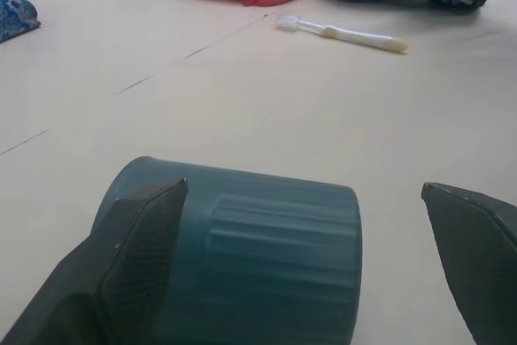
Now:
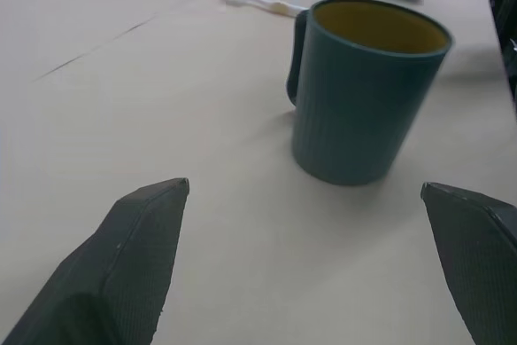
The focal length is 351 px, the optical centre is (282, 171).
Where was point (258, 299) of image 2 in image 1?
hidden
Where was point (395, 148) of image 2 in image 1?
moved
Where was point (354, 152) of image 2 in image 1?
moved
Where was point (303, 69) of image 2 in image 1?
moved
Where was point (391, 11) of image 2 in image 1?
moved
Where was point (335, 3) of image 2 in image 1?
moved
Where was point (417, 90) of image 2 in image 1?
moved
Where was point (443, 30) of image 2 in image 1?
moved
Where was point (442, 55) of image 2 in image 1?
moved
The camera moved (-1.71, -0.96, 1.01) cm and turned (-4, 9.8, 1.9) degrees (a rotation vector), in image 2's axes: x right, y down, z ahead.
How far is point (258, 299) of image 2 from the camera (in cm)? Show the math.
In image 1: hidden, so can't triangulate
Estimated depth ≈ 15.7 cm
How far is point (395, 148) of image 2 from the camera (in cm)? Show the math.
In image 1: it moved, so can't triangulate
Estimated depth ≈ 21.0 cm
